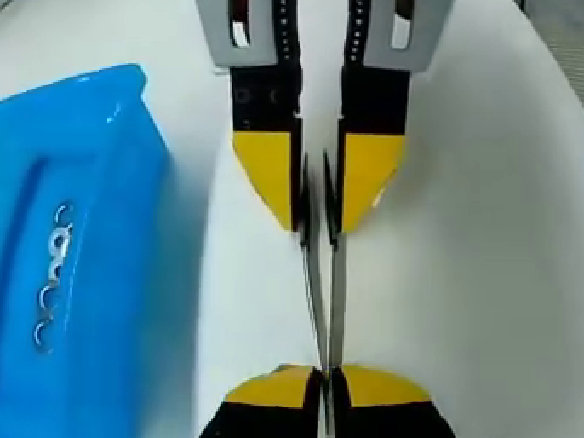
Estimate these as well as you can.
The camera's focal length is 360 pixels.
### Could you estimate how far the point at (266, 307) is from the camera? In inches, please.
5.5 in

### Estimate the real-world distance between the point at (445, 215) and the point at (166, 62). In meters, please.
0.201 m

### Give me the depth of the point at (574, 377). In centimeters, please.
10.8 cm

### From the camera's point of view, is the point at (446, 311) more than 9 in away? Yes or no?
No

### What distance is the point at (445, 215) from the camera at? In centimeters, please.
14.9 cm

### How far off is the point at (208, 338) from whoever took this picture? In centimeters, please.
13.6 cm

